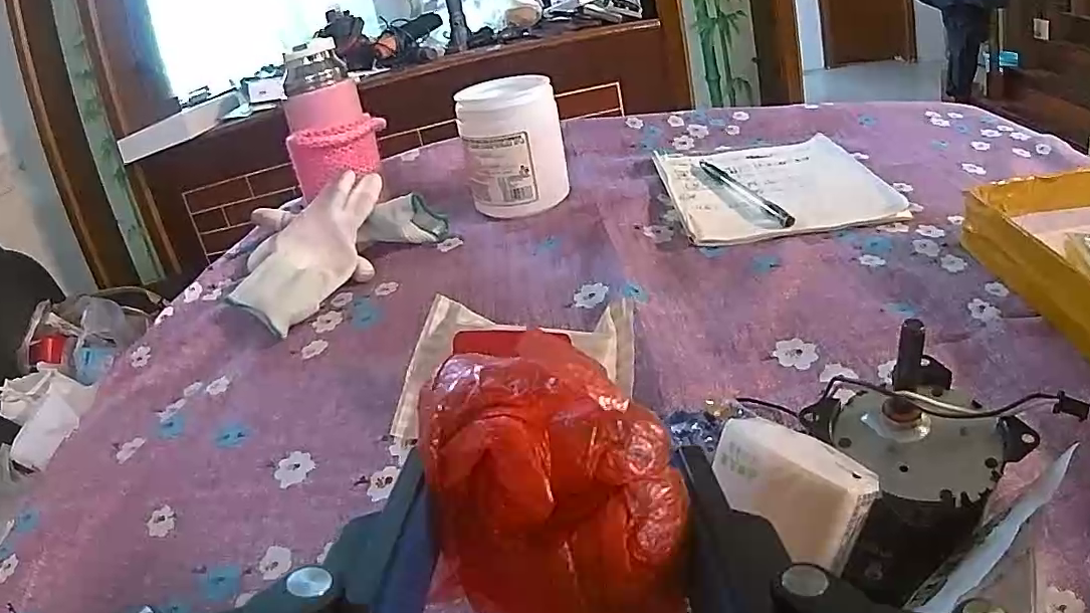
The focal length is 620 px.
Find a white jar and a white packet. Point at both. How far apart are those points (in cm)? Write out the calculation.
White jar: at (509, 147), depth ≈ 48.7 cm
White packet: at (791, 488), depth ≈ 14.9 cm
Offset across the image ≈ 20.0 cm
Depth offset = 48.7 - 14.9 = 33.8 cm
Distance = √(offset across the image² + depth offset²) = √(20.0² + 33.8²) = 39.3 cm
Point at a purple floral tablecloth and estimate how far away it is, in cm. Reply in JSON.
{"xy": [258, 428], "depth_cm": 31.2}
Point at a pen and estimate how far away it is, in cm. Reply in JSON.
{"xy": [753, 196], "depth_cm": 44.9}
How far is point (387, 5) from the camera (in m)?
1.21
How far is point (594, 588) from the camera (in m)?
0.09
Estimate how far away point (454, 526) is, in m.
0.10
